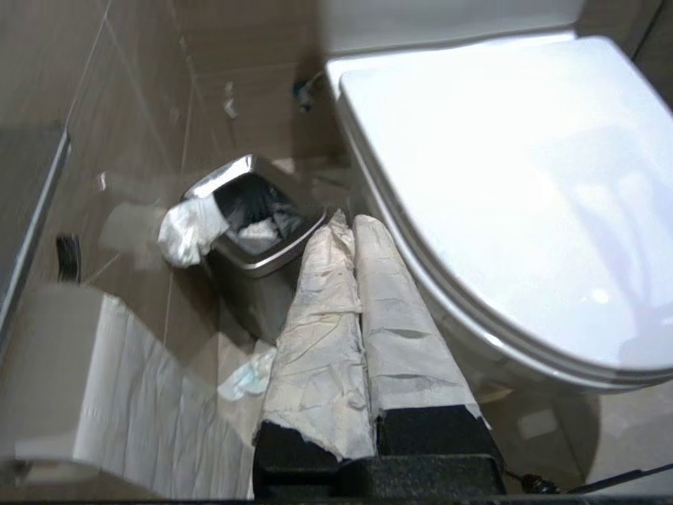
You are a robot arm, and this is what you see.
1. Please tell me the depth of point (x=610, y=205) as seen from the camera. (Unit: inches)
About 19.9in
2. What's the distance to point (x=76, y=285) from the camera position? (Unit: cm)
About 26.9cm
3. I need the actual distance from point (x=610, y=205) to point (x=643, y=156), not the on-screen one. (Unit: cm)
About 9.2cm
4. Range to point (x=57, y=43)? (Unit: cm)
About 41.4cm
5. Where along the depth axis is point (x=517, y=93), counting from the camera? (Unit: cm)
About 61.5cm
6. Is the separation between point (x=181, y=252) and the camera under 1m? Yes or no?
Yes
